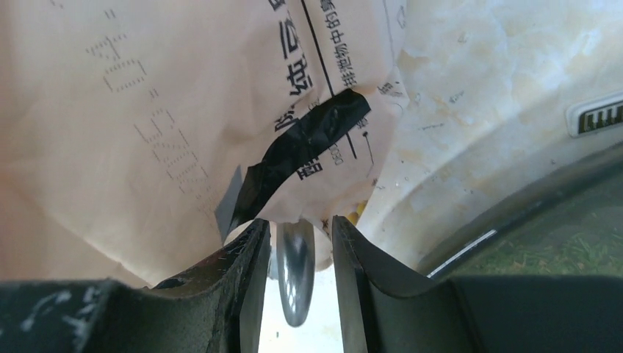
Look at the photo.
Which one is more in the foreground, the surface at (x=420, y=187) or the surface at (x=462, y=246)? The surface at (x=462, y=246)
Which one is more in the foreground, the surface at (x=602, y=15) or the surface at (x=418, y=275)? The surface at (x=418, y=275)
How far from the camera would you say the surface at (x=402, y=226) is? A rough figure will do. 24 cm
So how far away from us is the surface at (x=577, y=28) in this picture? A rough figure will do. 20 cm
